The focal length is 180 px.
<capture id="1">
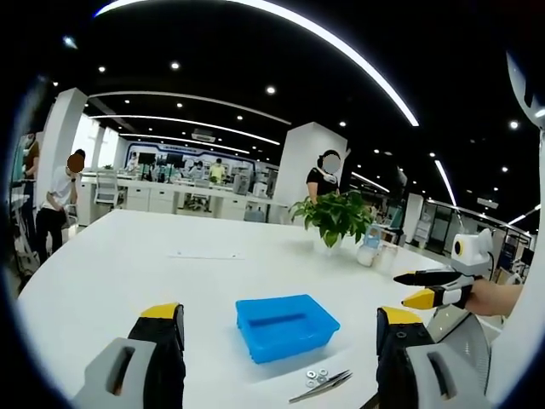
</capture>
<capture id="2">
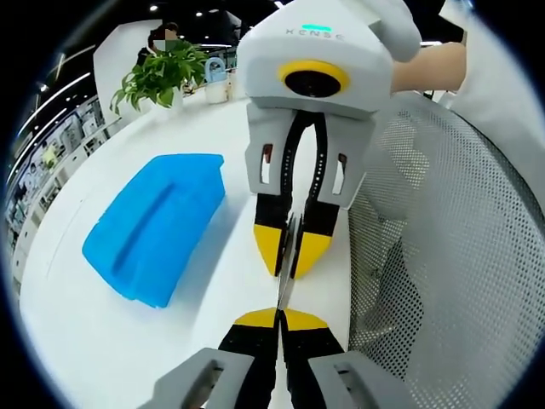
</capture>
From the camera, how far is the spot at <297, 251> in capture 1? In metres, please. ~0.837 metres
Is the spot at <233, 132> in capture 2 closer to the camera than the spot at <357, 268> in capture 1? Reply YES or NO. YES
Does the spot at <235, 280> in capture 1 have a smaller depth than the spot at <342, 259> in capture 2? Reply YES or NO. NO
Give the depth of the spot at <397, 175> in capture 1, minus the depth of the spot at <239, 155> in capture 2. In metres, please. 1.441 metres
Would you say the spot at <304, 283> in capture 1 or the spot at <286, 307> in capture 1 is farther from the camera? the spot at <304, 283> in capture 1
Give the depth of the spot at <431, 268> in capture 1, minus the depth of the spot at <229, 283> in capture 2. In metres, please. 0.797 metres
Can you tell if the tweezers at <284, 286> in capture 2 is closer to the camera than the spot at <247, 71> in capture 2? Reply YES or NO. NO
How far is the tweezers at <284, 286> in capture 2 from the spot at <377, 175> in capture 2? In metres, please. ~0.174 metres
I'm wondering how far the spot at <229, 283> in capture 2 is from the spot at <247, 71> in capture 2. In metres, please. ~0.151 metres
